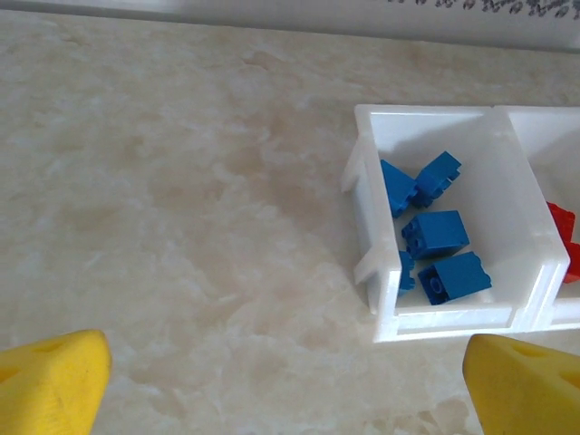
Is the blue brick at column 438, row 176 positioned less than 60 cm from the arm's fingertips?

yes

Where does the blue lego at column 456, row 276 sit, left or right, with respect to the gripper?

Right for the blue lego at column 456, row 276.

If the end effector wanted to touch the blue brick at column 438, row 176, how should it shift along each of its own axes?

You'd move 12.9 cm right, 2.7 cm down and 22.1 cm forward.

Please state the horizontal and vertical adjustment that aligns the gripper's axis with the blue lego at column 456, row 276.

The in-plane displacement from the gripper axis to the blue lego at column 456, row 276 amounts to 13.4 cm right and 9.1 cm down.

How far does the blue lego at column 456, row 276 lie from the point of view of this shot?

The depth is 28.0 cm.

